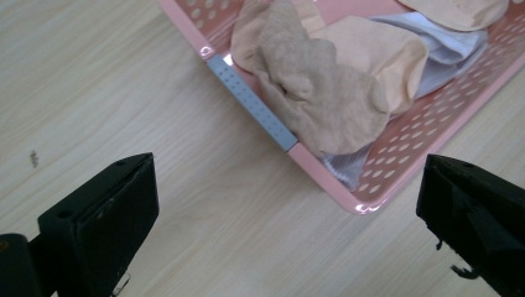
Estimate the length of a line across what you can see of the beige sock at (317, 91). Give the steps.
Actual span ≈ 13.3 cm
Edges: (259, 39), (371, 140)
Span in the image = √((371 - 259)² + (140 - 39)²) = 151 px
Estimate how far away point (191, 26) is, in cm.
17.6
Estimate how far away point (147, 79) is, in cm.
25.5
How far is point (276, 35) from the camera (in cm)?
21.8
